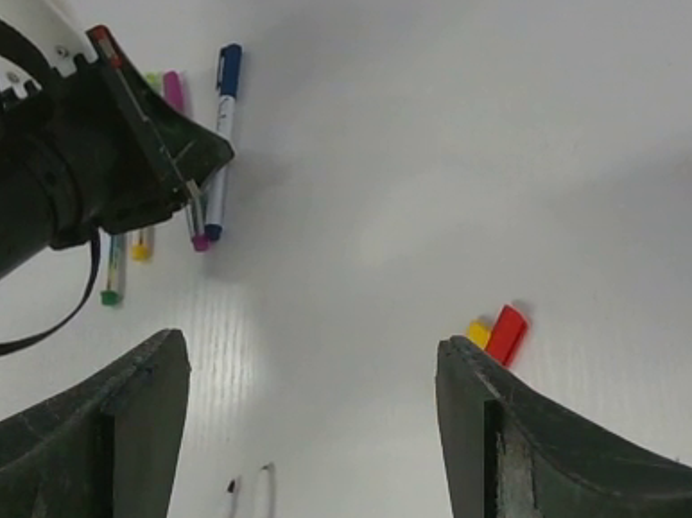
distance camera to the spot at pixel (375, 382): 36.7 centimeters.
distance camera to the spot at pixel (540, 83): 38.9 centimeters.
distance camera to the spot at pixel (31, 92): 32.5 centimeters.
